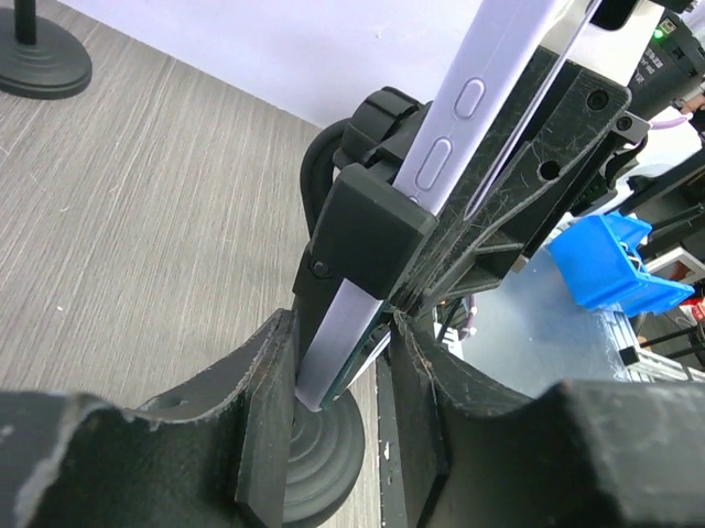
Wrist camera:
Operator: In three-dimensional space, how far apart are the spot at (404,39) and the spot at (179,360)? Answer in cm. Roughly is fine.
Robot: 50 centimetres
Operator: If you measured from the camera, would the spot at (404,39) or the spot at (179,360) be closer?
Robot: the spot at (179,360)
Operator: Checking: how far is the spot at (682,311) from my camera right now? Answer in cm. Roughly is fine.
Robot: 327 centimetres
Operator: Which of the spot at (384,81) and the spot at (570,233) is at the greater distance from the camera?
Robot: the spot at (570,233)
